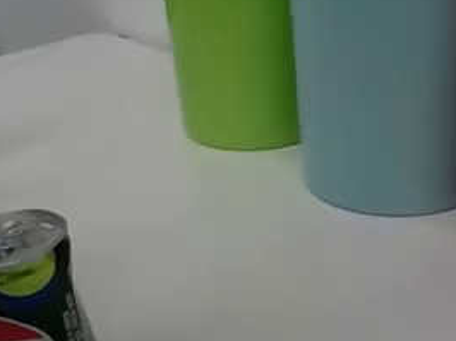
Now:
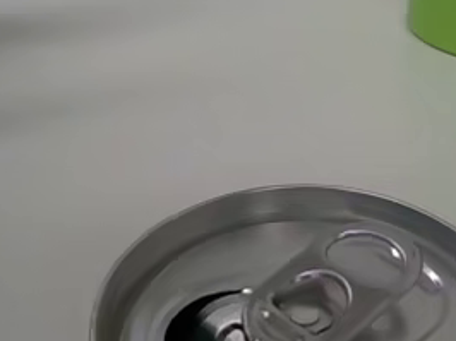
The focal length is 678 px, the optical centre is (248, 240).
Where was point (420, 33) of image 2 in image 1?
[189, 135]
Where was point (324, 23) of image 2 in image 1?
[133, 134]
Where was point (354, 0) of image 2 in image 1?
[155, 116]
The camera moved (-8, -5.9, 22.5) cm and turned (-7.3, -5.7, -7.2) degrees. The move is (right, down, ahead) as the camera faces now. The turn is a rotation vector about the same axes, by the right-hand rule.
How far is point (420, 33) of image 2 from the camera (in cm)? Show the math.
Match in image 1: (189, 135)
Lens distortion: small
With the camera's turn undone = (189, 135) rotated by (7.3, 5.7, 7.2) degrees = (275, 42)
Shift in x = 275 - 420 = -145 px
Pixels from centre = 275 - 248 = 27 px
Depth = (focal length · move right - pixels from centre · move ahead) / shift = (678 · (-8) - 27 · 22.5) / (-145) = (-5424 - 607.5) / (-145) = -6031.5 / (-145) = 41.6 cm
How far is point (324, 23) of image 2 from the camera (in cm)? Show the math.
Match in image 1: (133, 134)
Lens distortion: small
With the camera's turn undone = (133, 134) rotated by (7.3, 5.7, 7.2) degrees = (219, 35)
Shift in x = 219 - 324 = -105 px
Pixels from centre = 219 - 248 = -29 px
Depth = (focal length · move right - pixels from centre · move ahead) / shift = (678 · (-8) - (-29) · 22.5) / (-105) = (-5424 - (-652.5)) / (-105) = -4771.5 / (-105) = 45.4 cm
